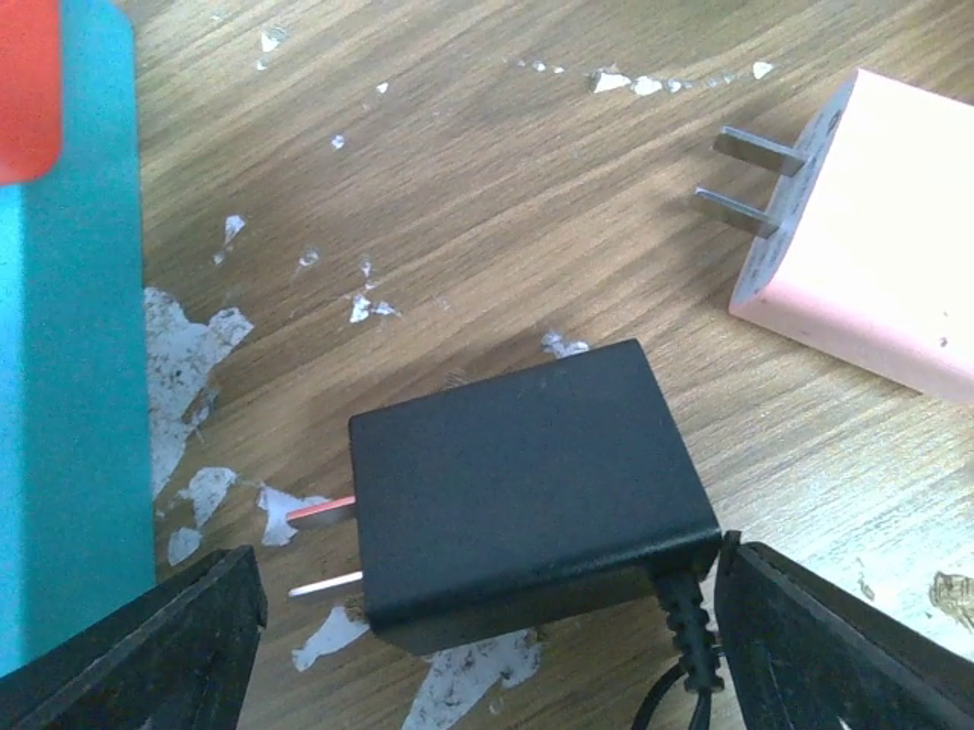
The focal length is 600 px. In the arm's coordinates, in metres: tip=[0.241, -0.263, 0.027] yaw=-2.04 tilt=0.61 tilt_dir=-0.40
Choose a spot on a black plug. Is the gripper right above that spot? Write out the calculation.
Black plug: pixel (525, 488)
Spot straight below the gripper: (489, 585)
Gap right in the picture: about 0.006 m
Gap up in the picture: about 0.015 m
Picture right, in the arm's axes = (cos(yaw), sin(yaw)) = (cos(-2.04), sin(-2.04)) = (-0.452, -0.892)
Picture up, in the arm's axes = (-sin(yaw), cos(yaw)) = (0.892, -0.452)
Move = gap right * picture right + gap up * picture up = 0.006 * (-0.452, -0.892) + 0.015 * (0.892, -0.452) = (0.011, -0.012) m
Target = tip + move = (0.241, -0.263) + (0.011, -0.012) = (0.252, -0.275) m
Length of the move = sqrt(0.011^2 + (-0.012)^2) = 0.016 m
Lined up (within 0.02 m)? 0.016 < 0.02, so yes
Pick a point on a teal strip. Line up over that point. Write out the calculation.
Teal strip: pixel (76, 336)
Spot straight below the gripper: (489, 585)
Gap right in the picture: about -0.072 m
Gap up in the picture: about 0.042 m
Picture right, in the arm's axes = (cos(yaw), sin(yaw)) = (cos(-2.04), sin(-2.04)) = (-0.452, -0.892)
Picture up, in the arm's axes = (-sin(yaw), cos(yaw)) = (0.892, -0.452)
Move = gap right * picture right + gap up * picture up = -0.072 * (-0.452, -0.892) + 0.042 * (0.892, -0.452) = (0.070, 0.045) m
Target = tip + move = (0.241, -0.263) + (0.070, 0.045) = (0.311, -0.218) m
Length of the move = sqrt(0.070^2 + 0.045^2) = 0.083 m
Lined up before the move (within 0.02 m)? 0.083 >= 0.02, so no
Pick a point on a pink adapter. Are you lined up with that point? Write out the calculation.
Pink adapter: pixel (862, 228)
Spot straight below the gripper: (489, 585)
Gap right in the picture: about 0.057 m
Gap up in the picture: about 0.053 m
Picture right, in the arm's axes = (cos(yaw), sin(yaw)) = (cos(-2.04), sin(-2.04)) = (-0.452, -0.892)
Picture up, in the arm's axes = (-sin(yaw), cos(yaw)) = (0.892, -0.452)
Move = gap right * picture right + gap up * picture up = 0.057 * (-0.452, -0.892) + 0.053 * (0.892, -0.452) = (0.022, -0.075) m
Target = tip + move = (0.241, -0.263) + (0.022, -0.075) = (0.263, -0.338) m
Length of the move = sqrt(0.022^2 + (-0.075)^2) = 0.078 m
Lined up (within 0.02 m)? 0.078 >= 0.02, so no
